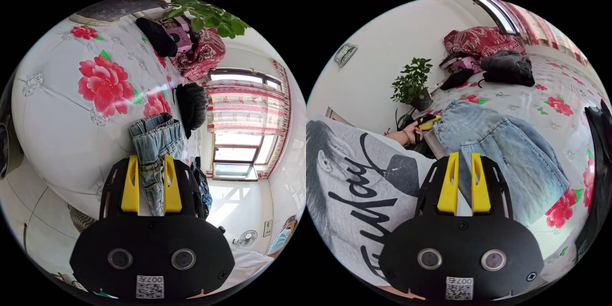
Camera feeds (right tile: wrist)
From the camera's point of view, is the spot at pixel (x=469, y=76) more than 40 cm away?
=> yes
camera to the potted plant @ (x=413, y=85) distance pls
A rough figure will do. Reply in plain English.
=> 48 cm, roughly.
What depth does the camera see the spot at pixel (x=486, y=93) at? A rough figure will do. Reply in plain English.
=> Roughly 48 cm from the viewpoint.
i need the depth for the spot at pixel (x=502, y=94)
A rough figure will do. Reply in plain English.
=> I'd say 41 cm.
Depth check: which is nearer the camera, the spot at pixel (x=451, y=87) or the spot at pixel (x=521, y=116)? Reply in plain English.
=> I'd say the spot at pixel (x=521, y=116).
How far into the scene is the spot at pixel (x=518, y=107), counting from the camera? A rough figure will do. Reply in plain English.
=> That's 33 cm.
